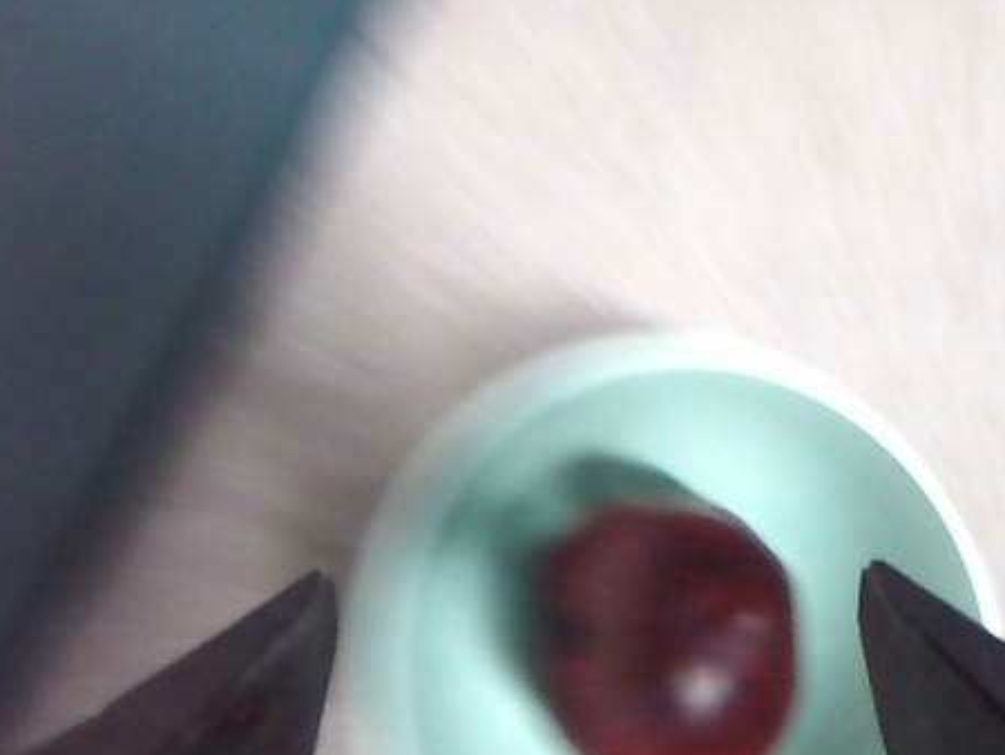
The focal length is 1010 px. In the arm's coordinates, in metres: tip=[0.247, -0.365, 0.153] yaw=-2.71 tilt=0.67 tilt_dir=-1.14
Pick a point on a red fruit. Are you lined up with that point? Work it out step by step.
Red fruit: at (666, 642)
Where the gripper would land if lowered vertically: (607, 625)
Error right in the image ≈ 0.010 m
Error up in the image ≈ -0.004 m
Image right, in the arm's axes = (cos(yaw), sin(yaw)) = (cos(-2.71), sin(-2.71)) = (-0.908, -0.418)
Image up, in the arm's axes = (-sin(yaw), cos(yaw)) = (0.418, -0.908)
Move = error right · image right + error up · image up = 0.010 · (-0.908, -0.418) + (-0.004) · (0.418, -0.908) = (-0.011, -0.001) m
Target = tip + move = (0.247, -0.365) + (-0.011, -0.001) = (0.236, -0.366) m
Distance to move = √((-0.011)² + (-0.001)²) = 0.011 m
Lined up (within 0.02 m)? 0.011 < 0.02, so yes
